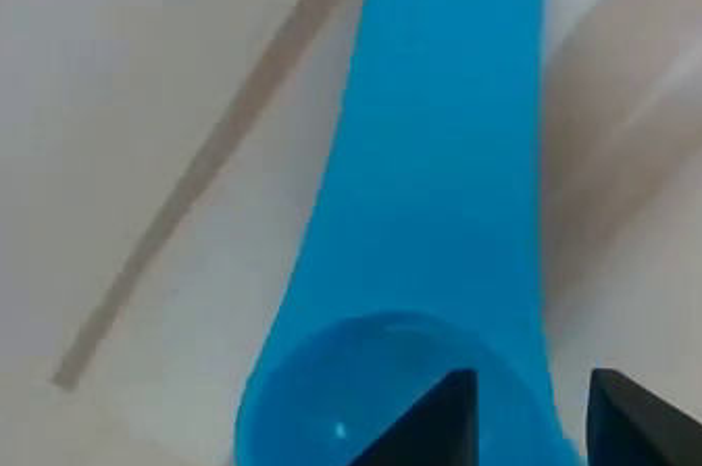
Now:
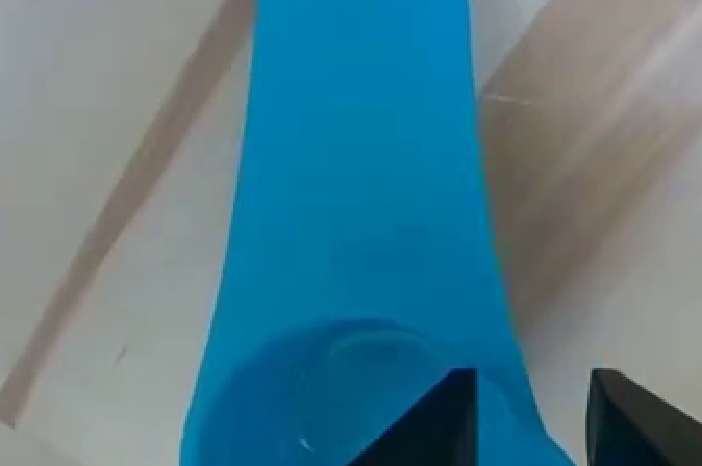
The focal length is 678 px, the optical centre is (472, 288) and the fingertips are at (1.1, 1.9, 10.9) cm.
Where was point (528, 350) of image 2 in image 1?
[550, 334]
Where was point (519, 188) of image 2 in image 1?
[553, 173]
